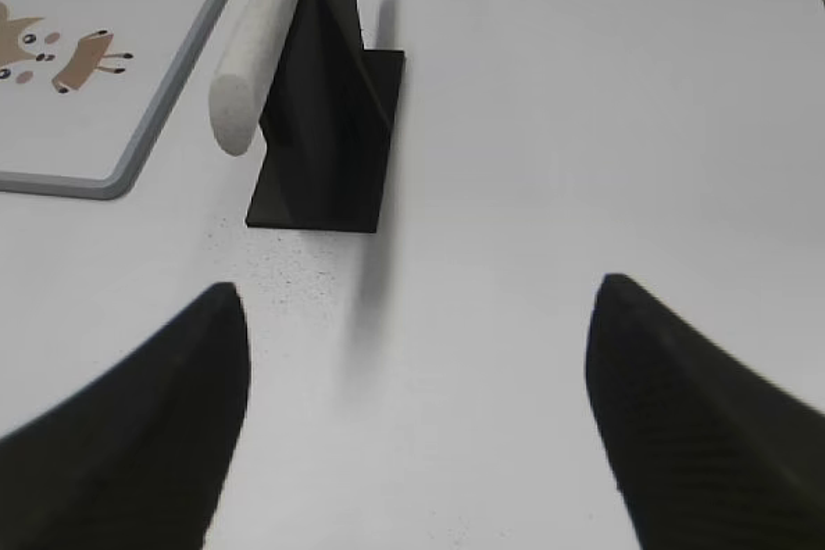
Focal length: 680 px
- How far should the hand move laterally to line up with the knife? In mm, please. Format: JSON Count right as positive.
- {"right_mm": -61}
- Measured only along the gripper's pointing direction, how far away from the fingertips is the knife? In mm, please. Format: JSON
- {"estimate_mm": 191}
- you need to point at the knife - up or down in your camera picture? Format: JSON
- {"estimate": "up"}
